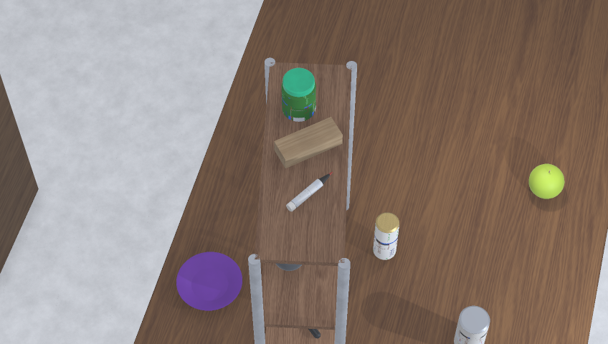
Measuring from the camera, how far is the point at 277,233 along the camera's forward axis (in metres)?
2.380

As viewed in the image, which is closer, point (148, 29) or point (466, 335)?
point (466, 335)

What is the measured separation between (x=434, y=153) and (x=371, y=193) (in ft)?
0.638

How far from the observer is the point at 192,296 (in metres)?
2.918

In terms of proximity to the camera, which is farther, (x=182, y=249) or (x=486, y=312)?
(x=182, y=249)

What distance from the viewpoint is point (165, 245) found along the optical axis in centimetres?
397.6

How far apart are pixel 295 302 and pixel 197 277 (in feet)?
1.352

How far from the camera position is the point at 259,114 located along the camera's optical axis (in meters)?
3.195

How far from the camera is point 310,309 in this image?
2596 millimetres

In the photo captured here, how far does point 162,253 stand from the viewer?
3961mm

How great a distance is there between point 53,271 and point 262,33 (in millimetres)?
1105

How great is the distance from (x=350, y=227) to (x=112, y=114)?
1.454 metres

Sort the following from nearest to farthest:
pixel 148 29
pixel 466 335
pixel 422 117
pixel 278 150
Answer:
pixel 278 150
pixel 466 335
pixel 422 117
pixel 148 29

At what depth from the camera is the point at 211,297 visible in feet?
9.585

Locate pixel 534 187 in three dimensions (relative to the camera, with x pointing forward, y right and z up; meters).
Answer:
(3.024, 0.539, -0.036)

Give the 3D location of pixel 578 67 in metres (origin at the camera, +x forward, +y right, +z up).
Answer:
(3.273, 0.696, 0.266)

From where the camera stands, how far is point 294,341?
2.855 meters
